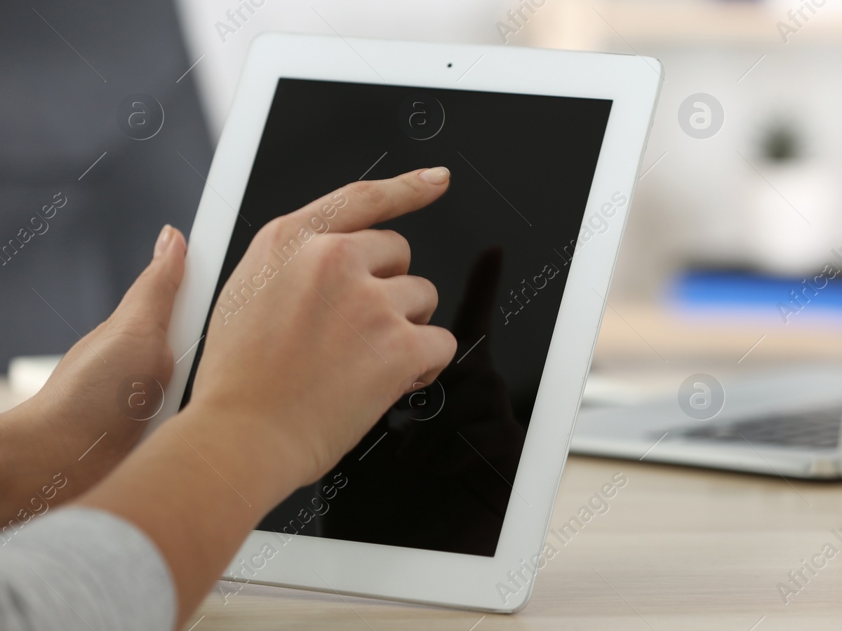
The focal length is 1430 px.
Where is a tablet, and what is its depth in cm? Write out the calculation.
Location: (480, 268)
Endpoints: (418, 600), (454, 48)
Size in pixels = sqrt((454 - 418)^2 + (600 - 48)^2) = 553 px
Actual size: about 23.0 cm
Distance = focal length * actual size / size in pixels = 1430 * 23.0 / 553 = 59.5 cm
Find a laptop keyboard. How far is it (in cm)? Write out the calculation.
Location: (776, 428)
Endpoints: (675, 432), (841, 426)
Size in pixels = sqrt((841 - 675)^2 + (432 - 426)^2) = 166 px
Actual size: about 9.0 cm
Distance = focal length * actual size / size in pixels = 1430 * 9.0 / 166 = 77.5 cm
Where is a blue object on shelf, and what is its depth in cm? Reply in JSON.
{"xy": [767, 292], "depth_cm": 161.9}
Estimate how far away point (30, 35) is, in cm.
139.9
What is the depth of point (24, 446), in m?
0.597
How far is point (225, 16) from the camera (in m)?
1.638
